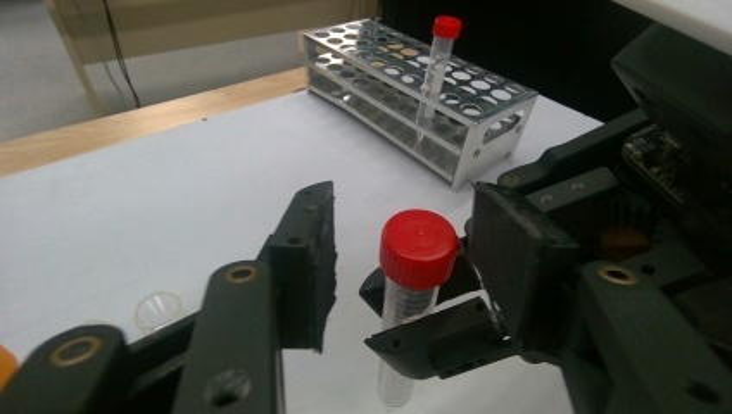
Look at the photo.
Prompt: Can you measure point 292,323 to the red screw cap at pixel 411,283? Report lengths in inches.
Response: 1.4 in.

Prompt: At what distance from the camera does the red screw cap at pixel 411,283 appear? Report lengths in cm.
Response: 10.2 cm.

